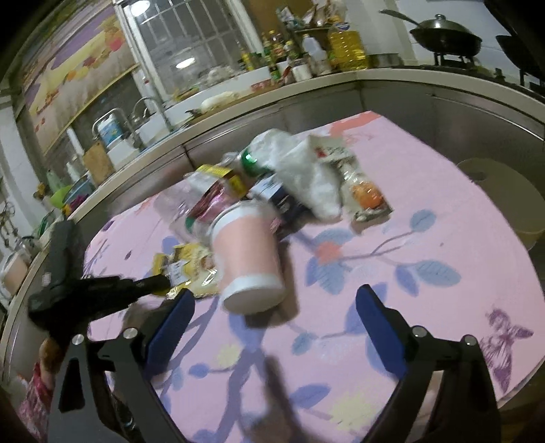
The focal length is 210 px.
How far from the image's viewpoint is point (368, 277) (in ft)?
0.545

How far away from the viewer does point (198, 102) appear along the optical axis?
96.9cm

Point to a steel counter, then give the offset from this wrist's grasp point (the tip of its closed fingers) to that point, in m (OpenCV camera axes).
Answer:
[307,98], offset (0.126, -0.550, 0.546)

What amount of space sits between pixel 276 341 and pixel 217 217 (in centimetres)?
12.4

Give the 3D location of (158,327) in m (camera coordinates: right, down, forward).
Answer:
(-0.051, 0.042, 0.076)

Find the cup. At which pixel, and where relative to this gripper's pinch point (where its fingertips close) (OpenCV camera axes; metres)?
[248, 259], offset (-0.021, -0.016, 0.033)

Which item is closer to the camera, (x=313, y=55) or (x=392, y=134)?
(x=392, y=134)

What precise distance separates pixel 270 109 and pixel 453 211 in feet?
2.283

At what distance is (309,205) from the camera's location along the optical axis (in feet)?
0.728

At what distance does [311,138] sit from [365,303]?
189 millimetres

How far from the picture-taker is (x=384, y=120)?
370mm

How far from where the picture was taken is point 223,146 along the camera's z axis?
0.703 m

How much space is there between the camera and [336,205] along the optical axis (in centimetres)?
22.8

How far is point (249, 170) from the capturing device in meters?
0.294

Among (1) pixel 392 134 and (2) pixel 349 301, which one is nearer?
(2) pixel 349 301

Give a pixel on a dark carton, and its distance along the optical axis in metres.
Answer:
(279,194), 0.217 metres

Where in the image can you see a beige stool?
(500, 191)

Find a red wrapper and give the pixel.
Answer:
[212, 204]

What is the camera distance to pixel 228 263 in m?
0.165

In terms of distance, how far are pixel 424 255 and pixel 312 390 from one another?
0.486 feet

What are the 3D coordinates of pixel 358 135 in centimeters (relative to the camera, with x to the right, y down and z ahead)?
(17.2, -19.9, 36.8)

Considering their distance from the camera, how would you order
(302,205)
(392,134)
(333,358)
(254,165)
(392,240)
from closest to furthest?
1. (333,358)
2. (392,240)
3. (302,205)
4. (254,165)
5. (392,134)

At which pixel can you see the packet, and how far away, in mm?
[190, 266], 235 mm
